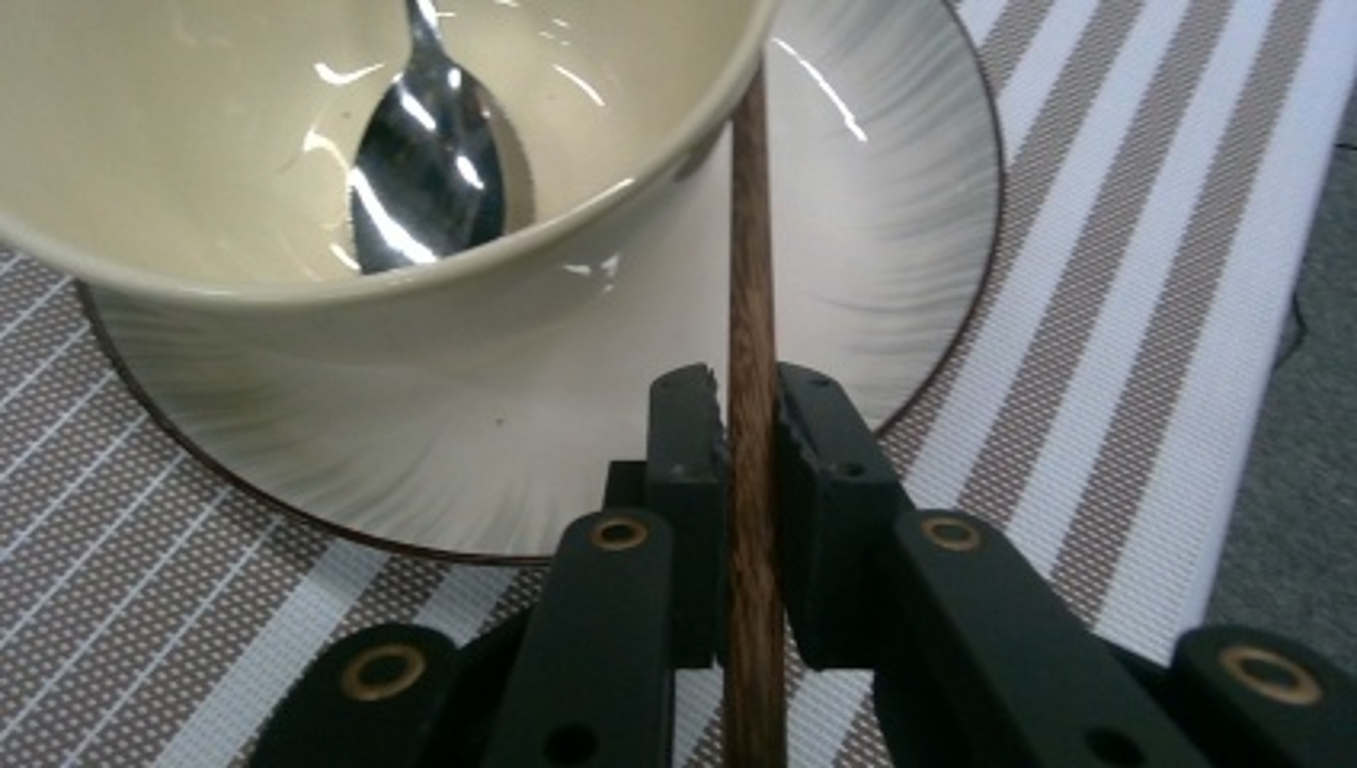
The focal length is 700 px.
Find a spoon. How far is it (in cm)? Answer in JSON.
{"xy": [440, 168], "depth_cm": 12.2}
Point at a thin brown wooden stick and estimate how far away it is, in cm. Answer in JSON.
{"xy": [756, 699], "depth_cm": 7.8}
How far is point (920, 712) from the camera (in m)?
0.065
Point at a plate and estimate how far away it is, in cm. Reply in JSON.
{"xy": [436, 456], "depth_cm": 13.2}
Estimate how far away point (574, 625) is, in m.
0.059
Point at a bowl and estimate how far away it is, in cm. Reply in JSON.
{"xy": [190, 104], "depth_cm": 13.0}
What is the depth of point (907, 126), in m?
0.157
